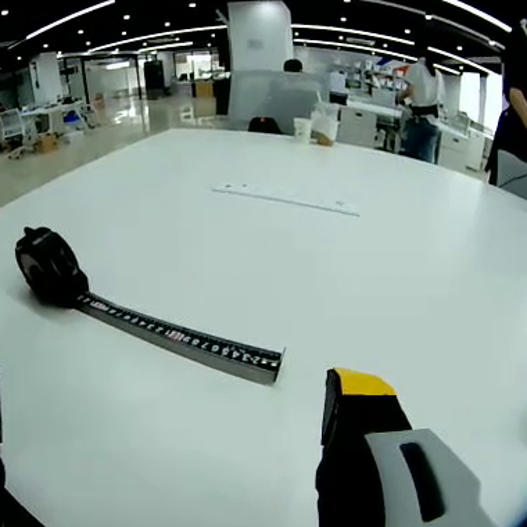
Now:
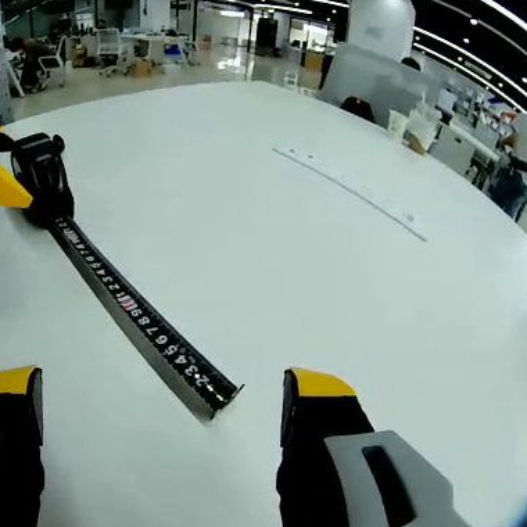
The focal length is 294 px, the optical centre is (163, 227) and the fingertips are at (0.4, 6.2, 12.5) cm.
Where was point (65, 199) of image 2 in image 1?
[80, 279]
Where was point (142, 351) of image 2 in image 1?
[203, 362]
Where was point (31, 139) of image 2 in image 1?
[35, 235]
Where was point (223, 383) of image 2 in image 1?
[270, 355]
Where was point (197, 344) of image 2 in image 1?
[236, 343]
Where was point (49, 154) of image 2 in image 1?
[61, 245]
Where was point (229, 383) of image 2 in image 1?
[274, 353]
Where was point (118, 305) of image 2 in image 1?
[170, 341]
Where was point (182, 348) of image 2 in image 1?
[232, 347]
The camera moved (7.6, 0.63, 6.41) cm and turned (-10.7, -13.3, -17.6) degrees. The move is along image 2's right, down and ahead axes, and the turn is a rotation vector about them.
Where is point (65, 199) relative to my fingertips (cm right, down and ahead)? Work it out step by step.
Same point in image 1: (80, 279)
Lens distortion: small
Without the rotation = (80, 279) rotated by (10.7, 13.3, 17.6) degrees = (147, 207)
Shift in x = 147 − 65 = 82 px
Pixels from centre = 147 − 163 = -16 px
Depth = (focal length × move right − pixels from centre × move ahead) ÷ shift = (294 × 7.6 − (-16) × 6.41) ÷ 82 = (2234.4 − (-102.56)) ÷ 82 = 2336.96 ÷ 82 = 28.5 cm
Right of the camera ≈ -9.9 cm
Down from the camera ≈ -2.9 cm
Offset = (right, down, depth) − fingertips = (-9.9, -2.9, 28.5) − (0.4, 6.2, 12.5) = (-10.3, -9.1, 16.0) cm
Between the fingers? no
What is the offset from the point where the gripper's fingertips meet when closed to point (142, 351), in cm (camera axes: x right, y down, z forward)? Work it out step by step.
Same point in image 1: (203, 362)
Lens distortion: large, but it has little effect on this depth
Without the rotation = (203, 362) rotated by (10.7, 13.3, 17.6) degrees = (235, 321)
Shift in x = 235 − 142 = 93 px
Pixels from centre = 235 − 163 = 72 px
Depth = (focal length × move right − pixels from centre × move ahead) ÷ shift = (294 × 7.6 − 72 × 6.41) ÷ 93 = (2234.4 − 461.52) ÷ 93 = 1772.88 ÷ 93 = 19.1 cm
Right of the camera ≈ -1.5 cm
Down from the camera ≈ 8.6 cm
Offset = (right, down, depth) − fingertips = (-1.5, 8.6, 19.1) − (0.4, 6.2, 12.5) = (-1.9, 2.4, 6.6) cm
Between the fingers? no
